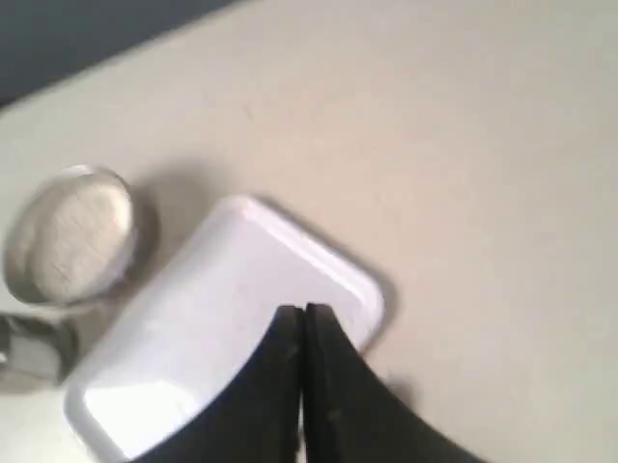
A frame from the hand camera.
So how far away from us is the bowl near <70, 235> in this picture? The depth is 18.7 in.
what is distance of the tray near <217, 310> to the camera Depth: 17.1 in.
Along the viewing direction, how far away is point <445, 217>? The camera is 15.9 in from point <445, 217>.
Can you tell me whether the cup near <35, 348> or point <493, 324> is closer to the camera? Point <493, 324> is in front.
Could you estimate how far point <527, 148> is from the camera? I'd estimate 16.0 in.
